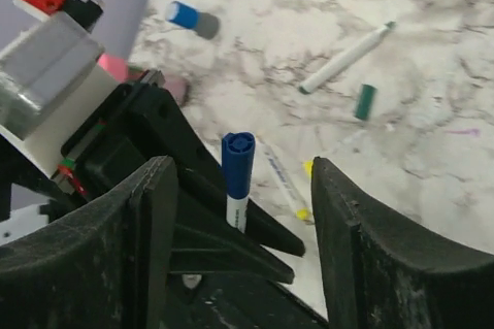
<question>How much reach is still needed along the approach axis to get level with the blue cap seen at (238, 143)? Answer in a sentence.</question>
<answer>Counting only the direction the gripper points, the blue cap seen at (238, 143) is ahead of the jaw tips by 1.0 in.</answer>
